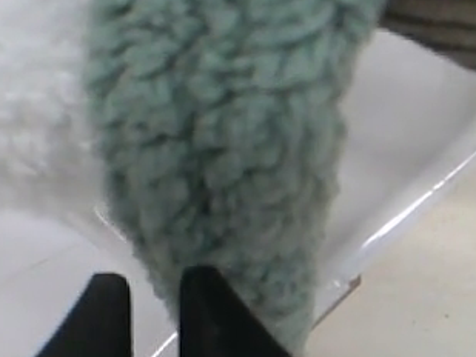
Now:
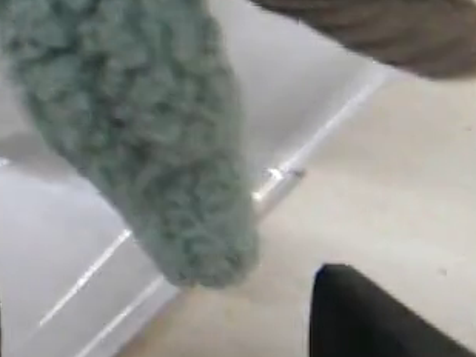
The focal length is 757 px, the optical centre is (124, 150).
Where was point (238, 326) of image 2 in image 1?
out of view
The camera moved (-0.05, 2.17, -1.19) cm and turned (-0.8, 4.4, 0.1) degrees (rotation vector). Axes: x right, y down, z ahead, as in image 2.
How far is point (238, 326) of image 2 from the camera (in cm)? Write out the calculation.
In image 1: out of view, so can't triangulate
Estimated depth ≈ 21.6 cm
